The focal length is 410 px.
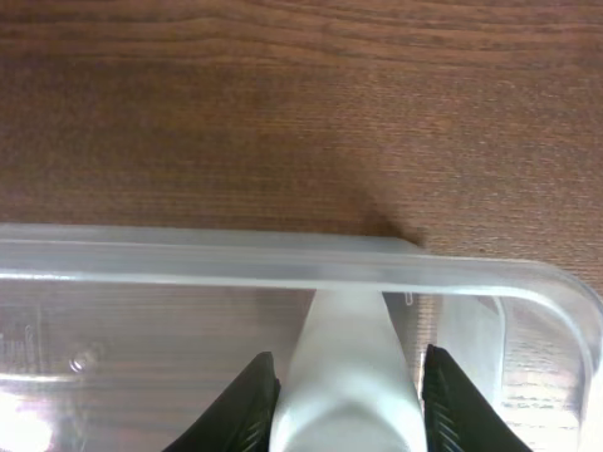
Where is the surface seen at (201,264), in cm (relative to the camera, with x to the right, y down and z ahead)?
(-1.9, 0.7, 7.9)

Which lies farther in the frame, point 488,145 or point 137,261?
point 488,145

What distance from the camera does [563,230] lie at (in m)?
0.169

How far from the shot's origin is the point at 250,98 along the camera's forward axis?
0.168 meters

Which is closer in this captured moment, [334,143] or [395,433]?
[395,433]

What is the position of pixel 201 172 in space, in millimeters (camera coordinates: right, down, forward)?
(-41, -22, 172)

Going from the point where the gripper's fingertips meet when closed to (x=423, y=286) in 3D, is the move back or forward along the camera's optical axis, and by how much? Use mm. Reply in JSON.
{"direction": "back", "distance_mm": 20}

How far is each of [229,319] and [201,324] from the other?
1.2cm

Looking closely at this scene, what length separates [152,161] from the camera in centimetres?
17.3

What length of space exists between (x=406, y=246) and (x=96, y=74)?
14.5cm

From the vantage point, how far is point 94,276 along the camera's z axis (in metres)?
0.079

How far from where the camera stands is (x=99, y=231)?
0.178m

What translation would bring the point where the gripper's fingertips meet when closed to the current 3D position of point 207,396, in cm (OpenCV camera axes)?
(-4.9, 4.2, 9.1)

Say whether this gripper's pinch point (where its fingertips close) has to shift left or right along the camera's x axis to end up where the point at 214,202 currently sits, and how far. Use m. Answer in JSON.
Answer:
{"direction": "left", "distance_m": 0.043}

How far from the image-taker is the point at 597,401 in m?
0.078

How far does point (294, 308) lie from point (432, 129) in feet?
0.315

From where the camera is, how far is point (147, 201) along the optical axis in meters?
0.175

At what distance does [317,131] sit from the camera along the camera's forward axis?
16.9cm

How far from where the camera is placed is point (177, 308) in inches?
7.12

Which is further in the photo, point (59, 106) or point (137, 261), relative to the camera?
point (59, 106)

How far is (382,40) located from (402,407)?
142mm

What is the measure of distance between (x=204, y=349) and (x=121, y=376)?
0.039 meters

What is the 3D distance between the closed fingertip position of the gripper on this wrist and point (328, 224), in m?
0.086

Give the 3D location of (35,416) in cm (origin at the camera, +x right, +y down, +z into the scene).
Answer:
(-11.8, 8.5, 19.0)

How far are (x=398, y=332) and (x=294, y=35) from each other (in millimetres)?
133
